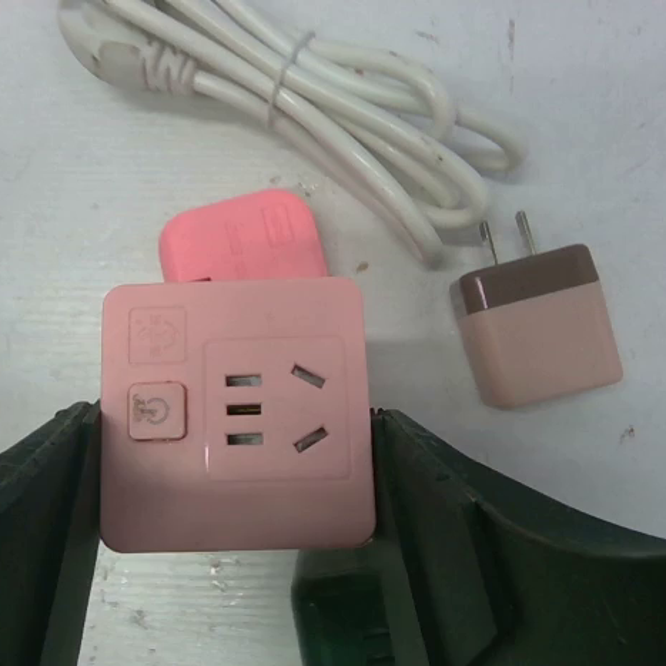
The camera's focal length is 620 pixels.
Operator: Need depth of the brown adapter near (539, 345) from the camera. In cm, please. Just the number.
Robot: 19.0
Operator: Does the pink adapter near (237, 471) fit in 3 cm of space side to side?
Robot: no
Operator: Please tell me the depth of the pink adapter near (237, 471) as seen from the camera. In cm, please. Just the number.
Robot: 13.1
